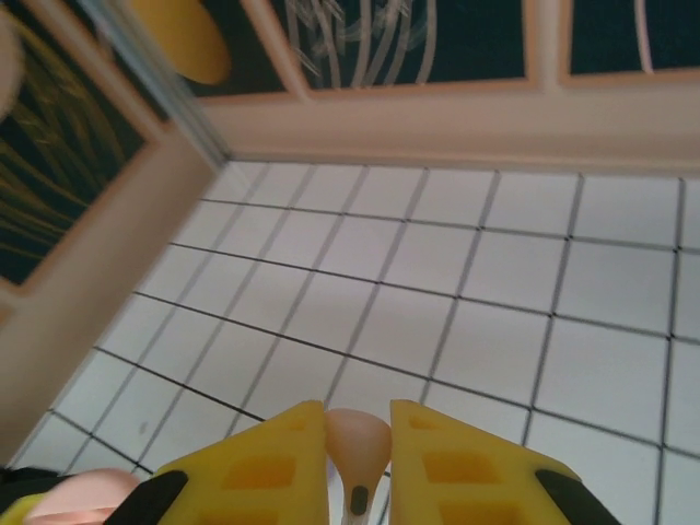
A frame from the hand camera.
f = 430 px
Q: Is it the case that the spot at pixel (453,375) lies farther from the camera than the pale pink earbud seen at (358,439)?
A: yep
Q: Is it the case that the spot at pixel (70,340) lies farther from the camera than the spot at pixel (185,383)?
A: yep
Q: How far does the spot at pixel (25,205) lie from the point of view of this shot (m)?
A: about 0.608 m
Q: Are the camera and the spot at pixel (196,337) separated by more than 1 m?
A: nope
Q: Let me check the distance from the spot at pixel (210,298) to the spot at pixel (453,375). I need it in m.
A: about 0.368 m
